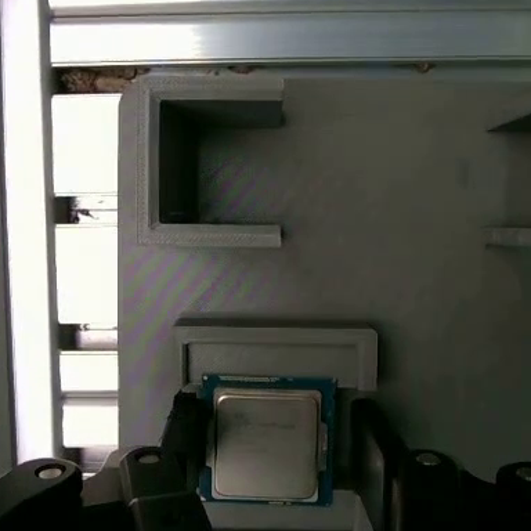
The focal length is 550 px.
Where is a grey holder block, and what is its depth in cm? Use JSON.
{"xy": [343, 354], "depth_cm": 15.4}
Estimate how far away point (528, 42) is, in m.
0.164
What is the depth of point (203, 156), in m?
0.162
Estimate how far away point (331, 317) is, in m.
0.163
